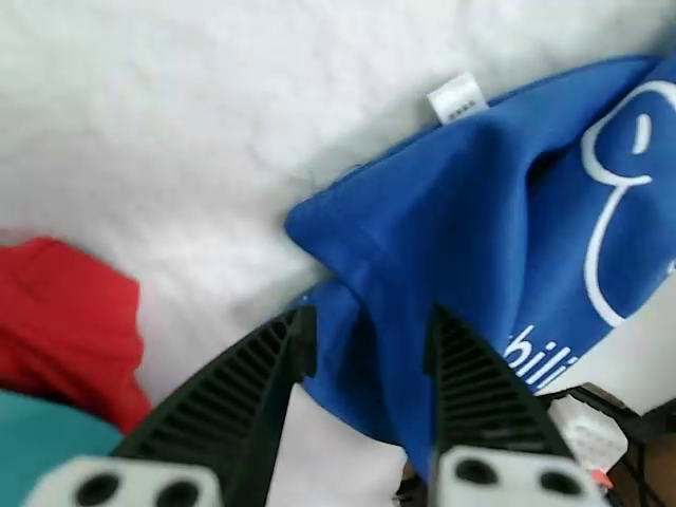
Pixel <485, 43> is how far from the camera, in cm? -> 13.9 centimetres
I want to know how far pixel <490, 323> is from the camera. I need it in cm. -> 14.5 centimetres
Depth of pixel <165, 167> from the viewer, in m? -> 0.146 metres
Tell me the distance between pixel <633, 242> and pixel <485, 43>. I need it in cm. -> 7.5 centimetres
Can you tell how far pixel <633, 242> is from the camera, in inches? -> 5.7 inches
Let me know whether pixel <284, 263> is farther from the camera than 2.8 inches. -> Yep
